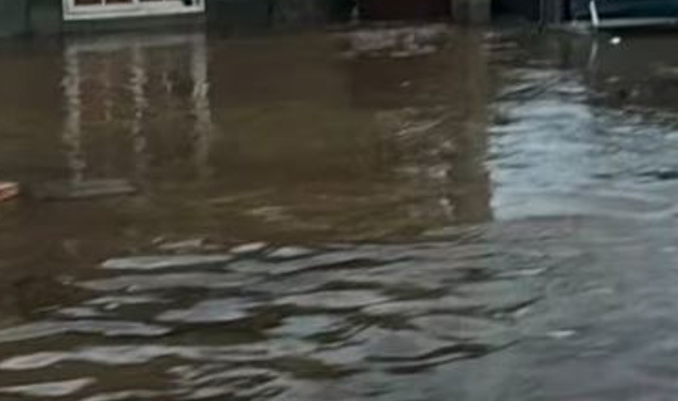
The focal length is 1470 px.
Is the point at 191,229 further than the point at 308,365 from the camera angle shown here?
Yes

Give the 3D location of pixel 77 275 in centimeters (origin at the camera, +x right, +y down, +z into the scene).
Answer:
(-97, 28, 538)

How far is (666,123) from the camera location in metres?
9.25

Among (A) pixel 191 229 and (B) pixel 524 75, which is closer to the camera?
(A) pixel 191 229

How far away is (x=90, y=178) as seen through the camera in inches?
291

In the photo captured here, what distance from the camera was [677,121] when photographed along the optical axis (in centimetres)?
933

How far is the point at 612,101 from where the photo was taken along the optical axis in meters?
10.4

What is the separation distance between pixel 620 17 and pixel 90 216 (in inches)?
416

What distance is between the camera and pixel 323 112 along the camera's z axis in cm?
988

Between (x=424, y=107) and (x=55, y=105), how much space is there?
262 cm

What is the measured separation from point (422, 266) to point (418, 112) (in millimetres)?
4378

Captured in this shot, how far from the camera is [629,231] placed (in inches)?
240

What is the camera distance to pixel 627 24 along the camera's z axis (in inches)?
627

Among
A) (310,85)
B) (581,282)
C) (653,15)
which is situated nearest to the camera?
(581,282)

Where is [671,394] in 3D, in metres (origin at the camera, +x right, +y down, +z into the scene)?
(0.89, 0.52, 4.10)

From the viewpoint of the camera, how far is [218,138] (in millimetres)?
8736

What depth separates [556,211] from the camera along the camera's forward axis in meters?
6.49

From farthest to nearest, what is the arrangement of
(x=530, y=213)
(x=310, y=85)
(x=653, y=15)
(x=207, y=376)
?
(x=653, y=15) > (x=310, y=85) > (x=530, y=213) > (x=207, y=376)

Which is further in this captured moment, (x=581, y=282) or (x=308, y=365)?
(x=581, y=282)

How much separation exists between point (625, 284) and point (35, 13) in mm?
11596

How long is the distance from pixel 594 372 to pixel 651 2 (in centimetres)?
1223

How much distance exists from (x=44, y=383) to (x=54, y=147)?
4464mm

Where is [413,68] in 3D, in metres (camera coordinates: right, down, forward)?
(0.62, -1.12, 12.55)
